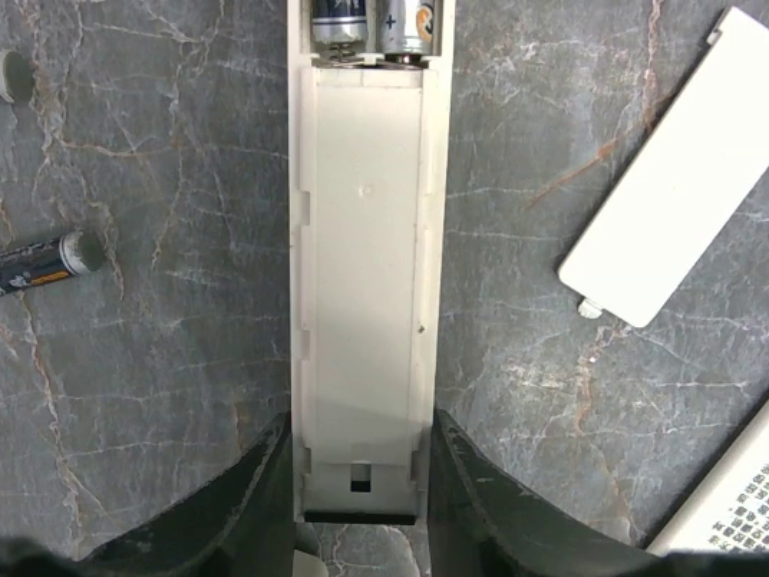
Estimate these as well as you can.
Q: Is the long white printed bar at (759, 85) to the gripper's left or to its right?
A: It's right for the long white printed bar at (759, 85).
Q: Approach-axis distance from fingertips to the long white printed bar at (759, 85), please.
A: 3.6 cm ahead.
